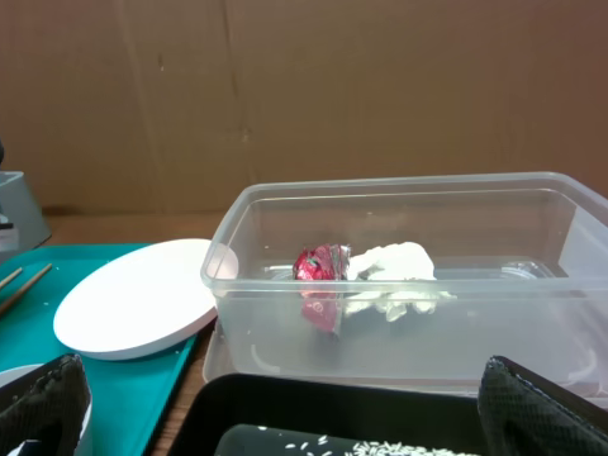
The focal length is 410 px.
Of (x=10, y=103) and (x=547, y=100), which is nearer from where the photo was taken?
(x=547, y=100)

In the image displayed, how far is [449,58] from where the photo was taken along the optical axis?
52.3cm

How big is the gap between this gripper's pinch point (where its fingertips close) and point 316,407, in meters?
0.198

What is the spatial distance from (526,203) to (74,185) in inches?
25.72

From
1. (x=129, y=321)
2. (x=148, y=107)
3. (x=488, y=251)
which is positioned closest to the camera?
(x=129, y=321)

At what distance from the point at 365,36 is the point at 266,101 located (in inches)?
6.04

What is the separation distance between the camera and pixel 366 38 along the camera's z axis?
1.706 ft

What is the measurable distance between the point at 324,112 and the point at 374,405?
409 mm

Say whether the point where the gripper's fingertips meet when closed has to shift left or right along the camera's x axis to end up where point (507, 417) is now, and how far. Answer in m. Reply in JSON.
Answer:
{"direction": "right", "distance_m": 0.047}

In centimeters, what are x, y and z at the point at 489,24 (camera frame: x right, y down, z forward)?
(22.2, -24.5, 50.1)

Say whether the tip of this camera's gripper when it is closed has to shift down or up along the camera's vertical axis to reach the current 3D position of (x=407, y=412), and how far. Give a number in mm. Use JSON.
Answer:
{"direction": "down", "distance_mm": 82}

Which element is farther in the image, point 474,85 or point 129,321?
point 474,85

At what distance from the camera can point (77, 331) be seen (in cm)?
37.8

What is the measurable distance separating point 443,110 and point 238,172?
0.988 feet

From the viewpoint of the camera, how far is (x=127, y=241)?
580 millimetres

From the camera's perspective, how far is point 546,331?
0.273 m

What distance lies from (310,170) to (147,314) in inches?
12.42

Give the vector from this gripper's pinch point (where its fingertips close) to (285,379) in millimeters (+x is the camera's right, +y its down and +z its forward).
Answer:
(-7, 67, 179)

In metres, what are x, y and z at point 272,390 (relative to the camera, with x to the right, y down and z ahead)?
(-0.021, 0.109, 0.276)

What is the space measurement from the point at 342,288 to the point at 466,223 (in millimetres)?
227

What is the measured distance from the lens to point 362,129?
0.574 meters

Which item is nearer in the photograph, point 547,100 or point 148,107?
point 547,100

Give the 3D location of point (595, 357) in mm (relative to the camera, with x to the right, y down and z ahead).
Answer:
(193, 86, 281)

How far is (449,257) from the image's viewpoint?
45.3 centimetres

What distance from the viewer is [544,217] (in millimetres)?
408

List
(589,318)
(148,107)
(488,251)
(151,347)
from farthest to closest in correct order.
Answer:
(148,107) → (488,251) → (151,347) → (589,318)

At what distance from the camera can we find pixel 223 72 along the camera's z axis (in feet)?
1.821
